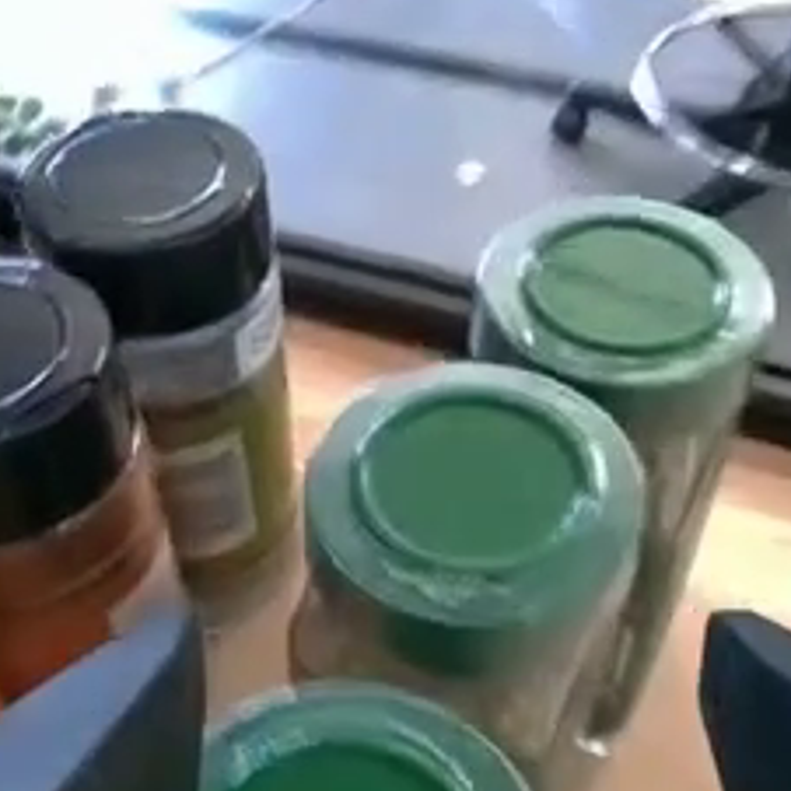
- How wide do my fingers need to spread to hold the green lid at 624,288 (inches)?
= 1.8
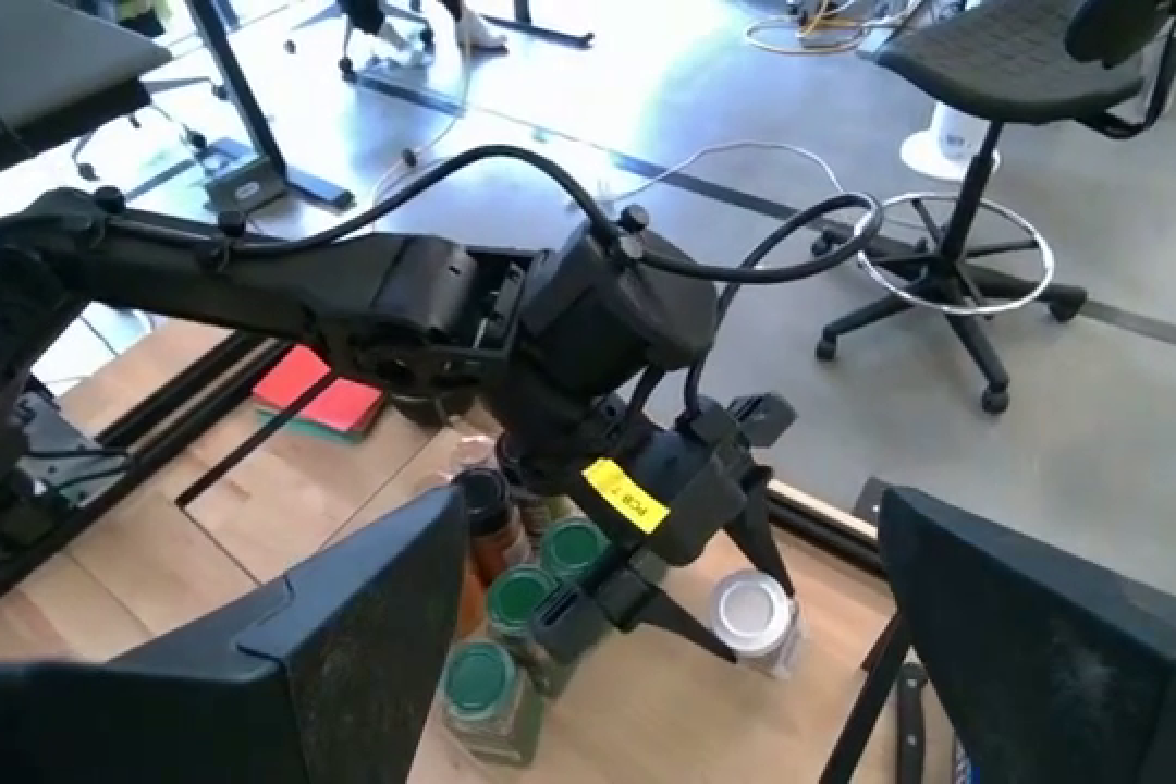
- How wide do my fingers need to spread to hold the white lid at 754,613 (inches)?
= 1.8
